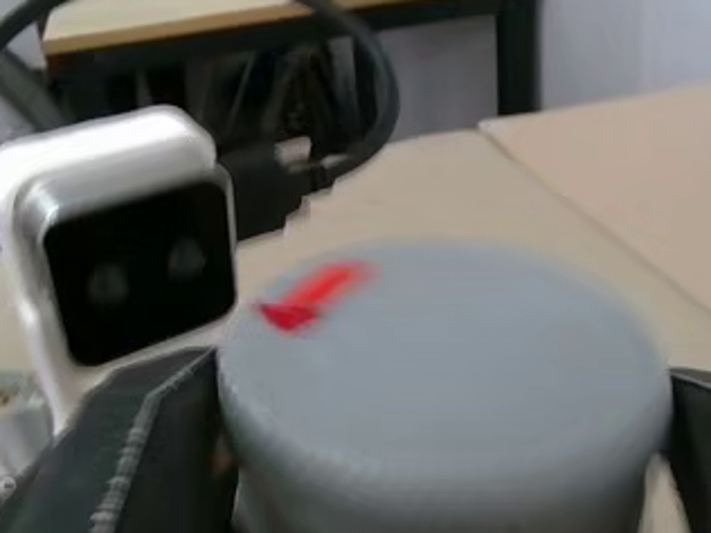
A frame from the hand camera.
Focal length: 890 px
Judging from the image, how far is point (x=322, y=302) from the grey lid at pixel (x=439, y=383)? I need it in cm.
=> It's about 2.1 centimeters.
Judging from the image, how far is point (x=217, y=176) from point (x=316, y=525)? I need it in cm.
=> It's about 10.8 centimeters.
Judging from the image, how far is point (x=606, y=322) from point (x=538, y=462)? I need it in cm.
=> It's about 2.5 centimeters.
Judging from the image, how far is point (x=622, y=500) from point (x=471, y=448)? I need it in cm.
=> It's about 1.7 centimeters.
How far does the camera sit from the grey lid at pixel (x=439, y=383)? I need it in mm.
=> Depth: 89 millimeters.
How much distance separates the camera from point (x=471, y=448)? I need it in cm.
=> The depth is 8.0 centimeters.
